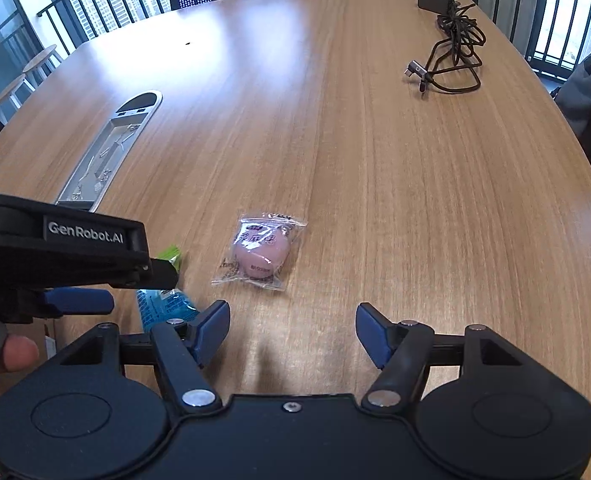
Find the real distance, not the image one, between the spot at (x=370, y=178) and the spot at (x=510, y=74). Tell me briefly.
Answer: roughly 0.308m
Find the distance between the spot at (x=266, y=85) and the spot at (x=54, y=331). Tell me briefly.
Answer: 0.359m or so.
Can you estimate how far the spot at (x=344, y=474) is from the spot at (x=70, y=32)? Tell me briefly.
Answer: approx 2.547m
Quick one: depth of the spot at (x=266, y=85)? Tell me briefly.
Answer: Roughly 0.355m from the viewpoint.
